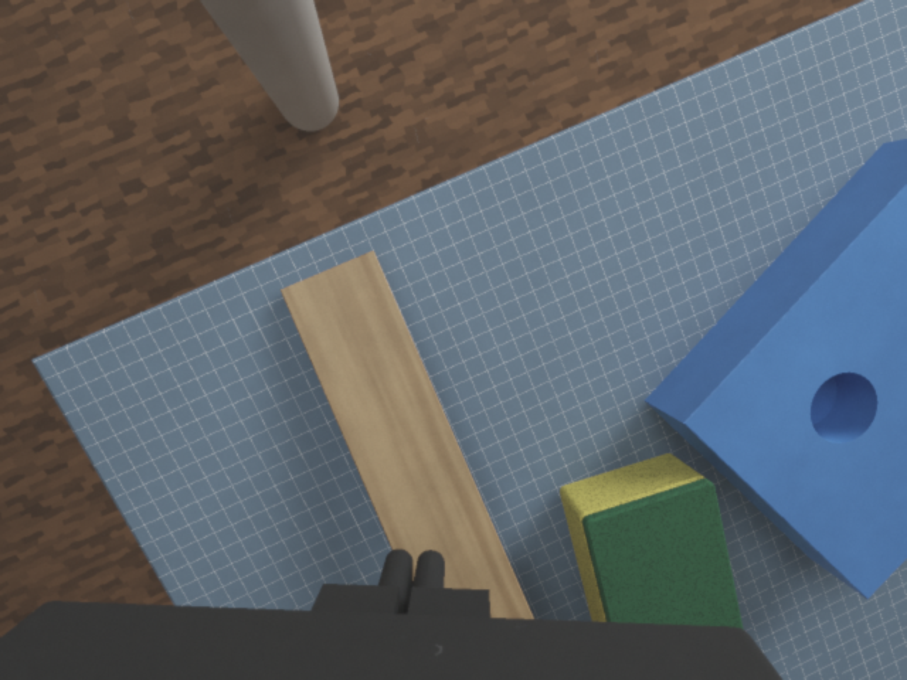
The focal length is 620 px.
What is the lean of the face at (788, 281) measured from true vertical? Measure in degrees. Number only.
0
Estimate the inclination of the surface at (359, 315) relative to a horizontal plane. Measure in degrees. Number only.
12
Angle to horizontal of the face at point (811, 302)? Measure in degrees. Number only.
1
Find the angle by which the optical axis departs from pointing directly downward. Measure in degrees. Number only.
11
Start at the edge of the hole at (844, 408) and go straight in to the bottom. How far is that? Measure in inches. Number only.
1
